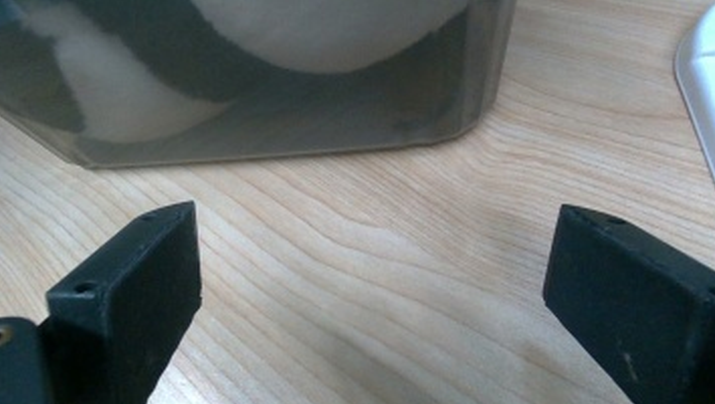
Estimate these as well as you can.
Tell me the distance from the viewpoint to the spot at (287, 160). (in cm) 17.6 cm
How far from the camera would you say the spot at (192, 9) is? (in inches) 4.4 in
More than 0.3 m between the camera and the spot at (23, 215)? no
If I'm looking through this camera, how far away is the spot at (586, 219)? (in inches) 3.4 in
